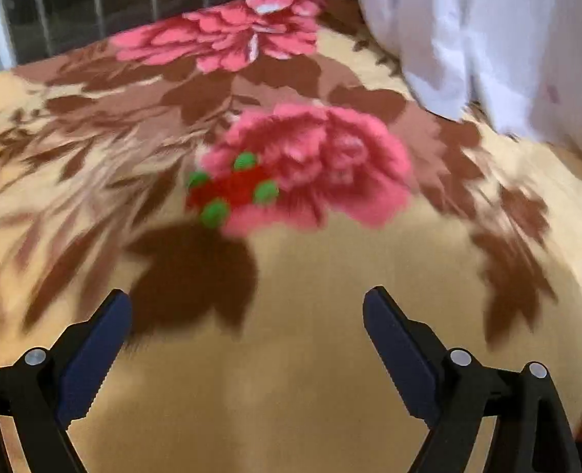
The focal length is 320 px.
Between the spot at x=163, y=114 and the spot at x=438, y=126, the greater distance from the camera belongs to the spot at x=438, y=126.
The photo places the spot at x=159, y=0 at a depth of 44 centimeters.
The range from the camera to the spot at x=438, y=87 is 36 centimeters.
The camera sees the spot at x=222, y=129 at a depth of 28 centimeters.
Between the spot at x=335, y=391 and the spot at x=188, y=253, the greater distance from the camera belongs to the spot at x=188, y=253.
